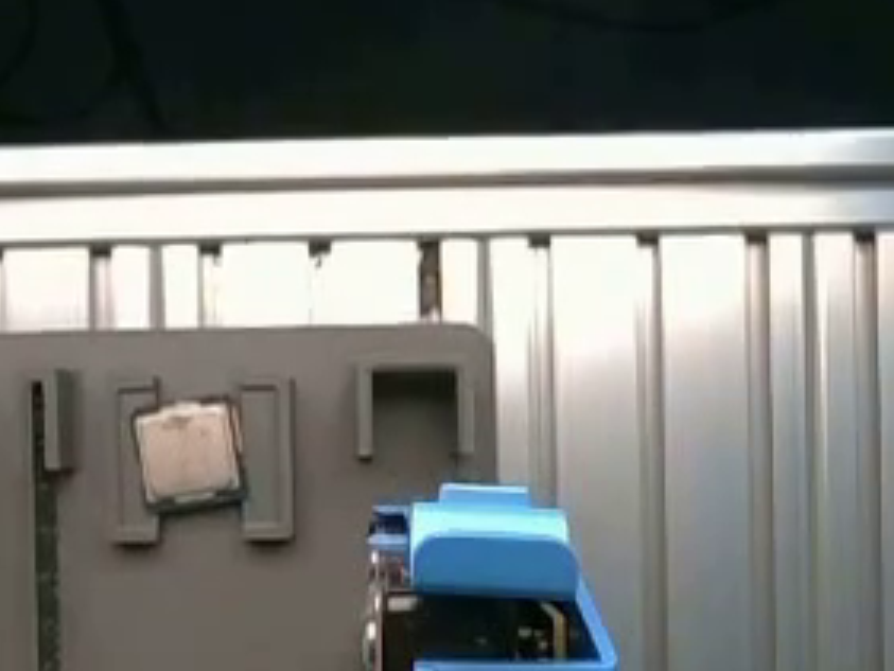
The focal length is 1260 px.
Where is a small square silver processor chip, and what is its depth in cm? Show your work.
Location: (189, 440)
Edge pixels: (182, 401), (197, 505)
Size in the image = sqrt((197 - 182)^2 + (505 - 401)^2) = 105 px
Actual size: about 3.6 cm
Distance from the camera = focal length * actual size / size in the image = 1260 * 3.6 / 105 = 43.2 cm
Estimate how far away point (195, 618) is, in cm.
44.8
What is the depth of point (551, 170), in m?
0.455
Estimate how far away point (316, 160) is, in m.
0.453
